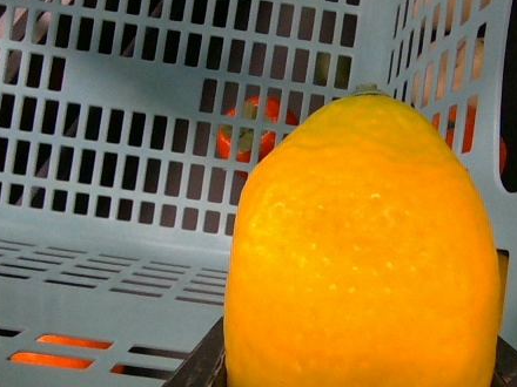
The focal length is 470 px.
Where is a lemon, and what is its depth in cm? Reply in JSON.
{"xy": [358, 301], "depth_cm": 6.6}
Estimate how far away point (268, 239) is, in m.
0.070
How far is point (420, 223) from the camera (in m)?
0.068
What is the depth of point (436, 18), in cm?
22.3
